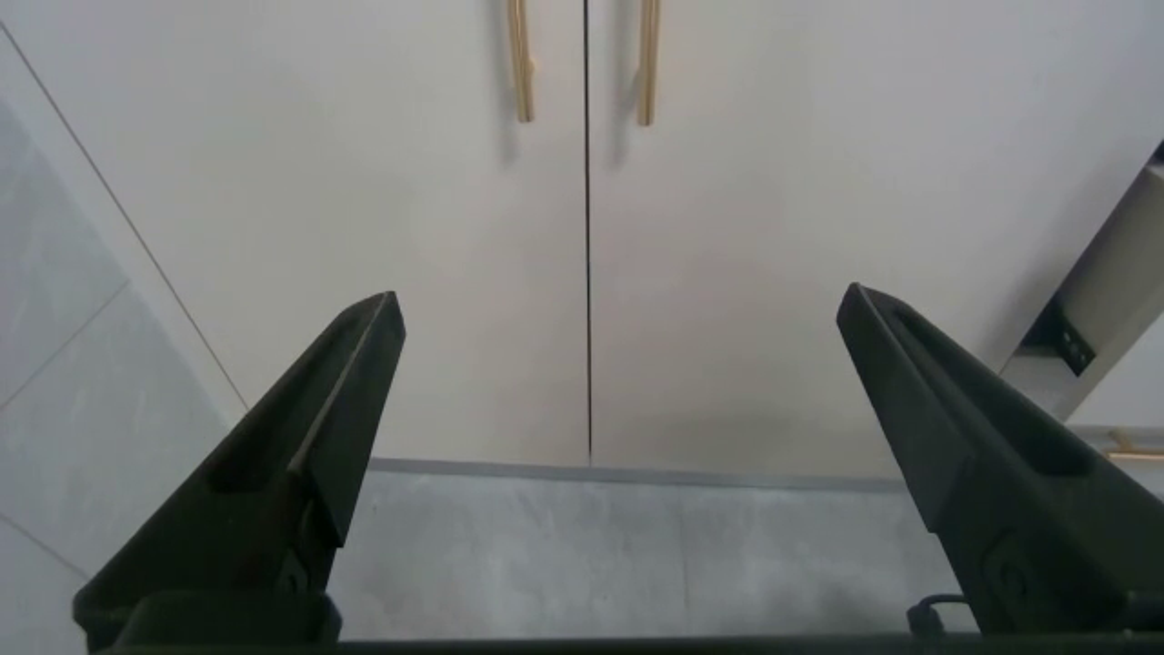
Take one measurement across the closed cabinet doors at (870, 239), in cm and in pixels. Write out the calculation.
Physical size: about 36.9 cm
Edges: (592, 239), (1090, 239)
Size in pixels = 1090 - 592 = 498 px
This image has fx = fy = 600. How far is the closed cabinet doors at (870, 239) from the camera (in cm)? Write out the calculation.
Distance from the camera = focal length * physical size / size in pixels = 600 * 36.9 / 498 = 44.5 cm
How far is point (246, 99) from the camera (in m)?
0.393
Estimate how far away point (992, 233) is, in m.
0.435
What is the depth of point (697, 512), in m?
0.731
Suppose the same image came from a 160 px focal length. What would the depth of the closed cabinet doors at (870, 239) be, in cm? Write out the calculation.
Distance from the camera = focal length * physical size / size in pixels = 160 * 36.9 / 498 = 11.9 cm
